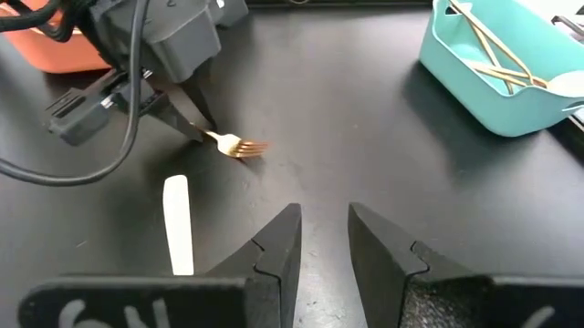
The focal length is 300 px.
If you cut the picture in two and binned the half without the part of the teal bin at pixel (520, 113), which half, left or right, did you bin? left
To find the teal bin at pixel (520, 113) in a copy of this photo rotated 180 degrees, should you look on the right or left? left
